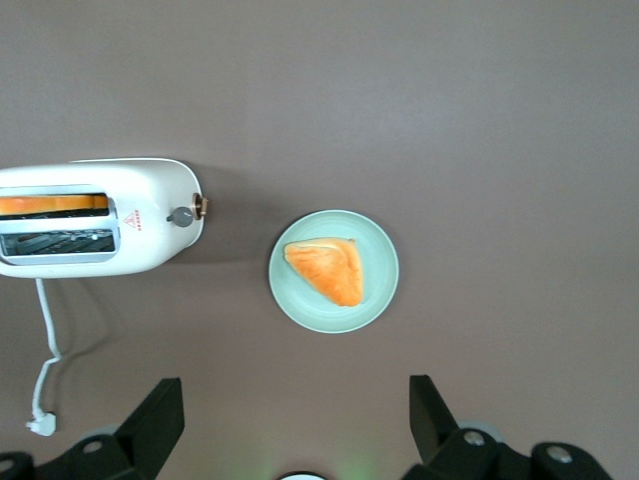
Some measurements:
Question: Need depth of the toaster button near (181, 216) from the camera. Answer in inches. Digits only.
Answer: 17.5

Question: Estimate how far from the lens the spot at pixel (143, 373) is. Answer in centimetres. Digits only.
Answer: 64.8

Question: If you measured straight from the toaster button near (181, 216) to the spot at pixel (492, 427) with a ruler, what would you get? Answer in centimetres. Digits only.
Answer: 64.2

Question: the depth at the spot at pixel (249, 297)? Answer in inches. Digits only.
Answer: 24.5

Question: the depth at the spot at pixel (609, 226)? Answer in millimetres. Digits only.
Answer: 611

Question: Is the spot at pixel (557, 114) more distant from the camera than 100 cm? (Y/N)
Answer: N

